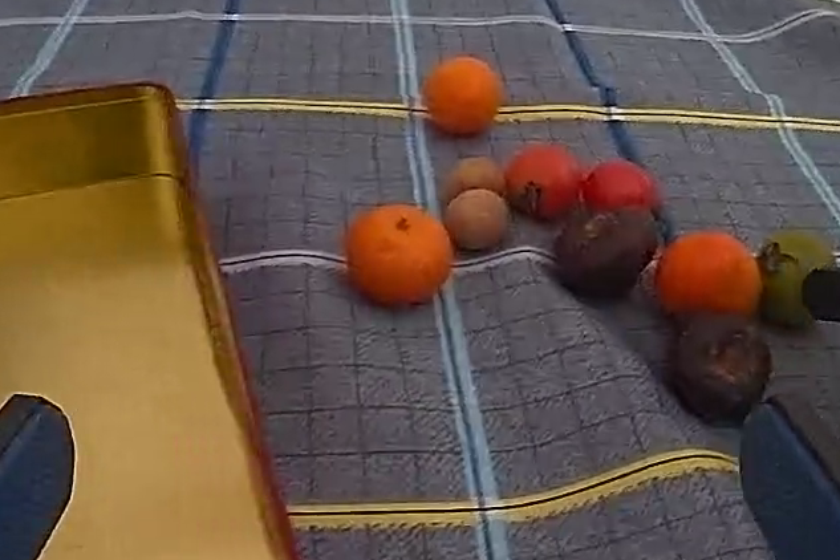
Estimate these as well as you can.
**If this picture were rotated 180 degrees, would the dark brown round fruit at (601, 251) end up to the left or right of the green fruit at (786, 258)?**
right

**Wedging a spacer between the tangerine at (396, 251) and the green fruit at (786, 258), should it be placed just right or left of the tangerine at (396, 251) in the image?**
right

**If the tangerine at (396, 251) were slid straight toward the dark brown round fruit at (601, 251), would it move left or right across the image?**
right

